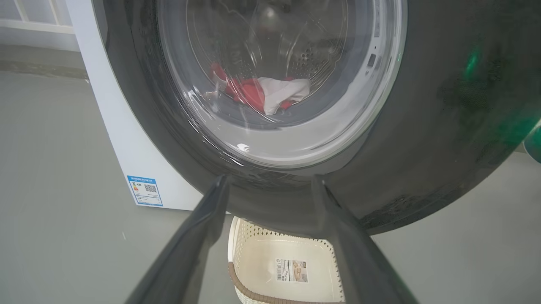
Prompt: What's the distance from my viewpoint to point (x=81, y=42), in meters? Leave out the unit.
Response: 0.309

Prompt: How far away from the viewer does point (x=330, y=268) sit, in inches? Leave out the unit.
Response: 20.4

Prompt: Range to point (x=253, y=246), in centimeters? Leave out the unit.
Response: 54.3

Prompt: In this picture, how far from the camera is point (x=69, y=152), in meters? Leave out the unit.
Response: 0.713

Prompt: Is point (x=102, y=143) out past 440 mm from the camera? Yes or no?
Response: Yes.

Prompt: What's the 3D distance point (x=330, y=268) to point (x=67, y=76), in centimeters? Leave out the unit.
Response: 152.2

